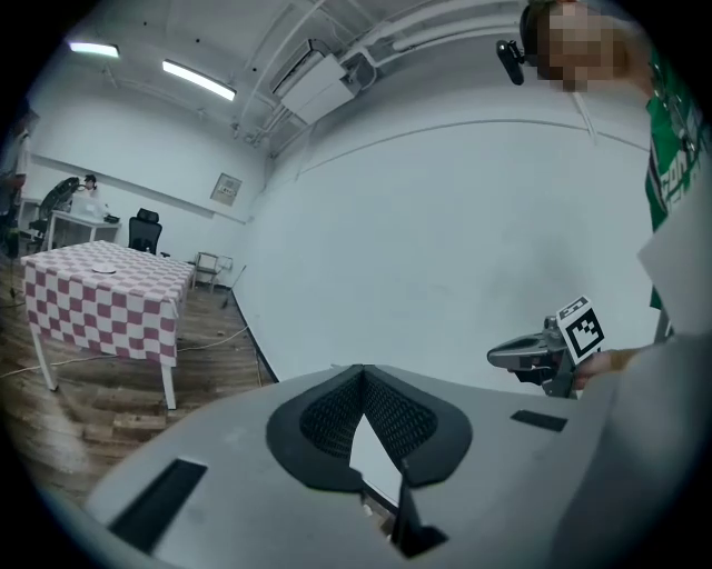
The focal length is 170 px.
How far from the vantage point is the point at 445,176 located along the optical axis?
2.271ft

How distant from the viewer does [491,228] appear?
1.766 feet

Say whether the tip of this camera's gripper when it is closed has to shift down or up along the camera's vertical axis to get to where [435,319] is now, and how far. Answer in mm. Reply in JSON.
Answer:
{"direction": "down", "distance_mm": 85}

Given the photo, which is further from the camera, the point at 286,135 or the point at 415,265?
the point at 286,135

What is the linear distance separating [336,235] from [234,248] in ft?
9.99

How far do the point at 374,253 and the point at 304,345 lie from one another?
78.1 cm

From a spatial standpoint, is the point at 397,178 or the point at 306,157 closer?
the point at 397,178

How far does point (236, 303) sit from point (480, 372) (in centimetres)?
324.5

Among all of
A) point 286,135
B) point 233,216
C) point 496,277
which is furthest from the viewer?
point 233,216

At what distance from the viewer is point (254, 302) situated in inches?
74.34

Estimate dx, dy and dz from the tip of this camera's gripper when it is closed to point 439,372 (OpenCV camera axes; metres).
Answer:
(0.293, 0.282, 0.451)

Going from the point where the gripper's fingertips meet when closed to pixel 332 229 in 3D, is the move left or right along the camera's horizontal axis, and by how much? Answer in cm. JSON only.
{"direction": "left", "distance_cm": 20.9}

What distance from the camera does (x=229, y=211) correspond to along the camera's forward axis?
2.67m

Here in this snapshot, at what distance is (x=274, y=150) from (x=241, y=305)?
3.05 metres

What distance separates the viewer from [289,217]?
5.566 ft

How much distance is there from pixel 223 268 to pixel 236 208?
1.23 meters

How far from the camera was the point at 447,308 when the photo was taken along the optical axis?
600mm

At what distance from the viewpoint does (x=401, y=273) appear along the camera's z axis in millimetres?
762

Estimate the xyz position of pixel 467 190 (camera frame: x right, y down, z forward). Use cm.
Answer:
(47.4, -41.5, 61.4)

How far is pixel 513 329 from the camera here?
17.22 inches

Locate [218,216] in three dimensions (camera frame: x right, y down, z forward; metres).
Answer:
(-2.712, -1.310, 2.543)

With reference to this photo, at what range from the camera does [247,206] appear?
9.475ft

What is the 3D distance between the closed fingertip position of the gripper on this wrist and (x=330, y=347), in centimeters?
91.5

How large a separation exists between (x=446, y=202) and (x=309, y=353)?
46.13 inches

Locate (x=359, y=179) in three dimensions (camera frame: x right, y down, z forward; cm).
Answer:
(-0.3, -75.0, 109.1)

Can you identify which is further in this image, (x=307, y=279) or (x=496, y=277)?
(x=307, y=279)

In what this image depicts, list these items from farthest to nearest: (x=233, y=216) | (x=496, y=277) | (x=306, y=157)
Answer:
(x=233, y=216), (x=306, y=157), (x=496, y=277)
